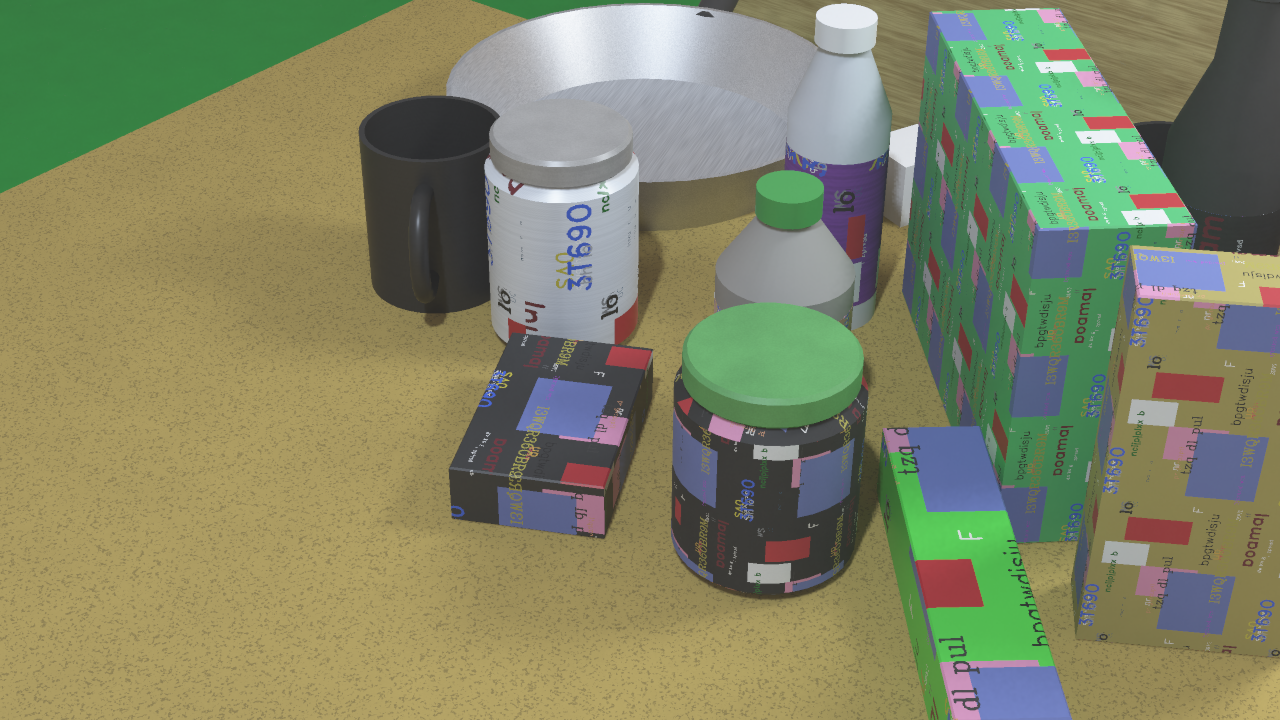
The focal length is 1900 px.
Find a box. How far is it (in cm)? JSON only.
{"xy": [1027, 246], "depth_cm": 77.9}
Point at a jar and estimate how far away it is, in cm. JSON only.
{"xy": [768, 447], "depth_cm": 77.4}
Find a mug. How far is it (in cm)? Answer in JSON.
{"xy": [427, 202], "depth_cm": 95.3}
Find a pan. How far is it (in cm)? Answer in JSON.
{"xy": [667, 88], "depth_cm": 122.5}
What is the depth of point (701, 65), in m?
1.23
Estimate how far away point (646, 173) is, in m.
1.13
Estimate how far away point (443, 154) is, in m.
1.04
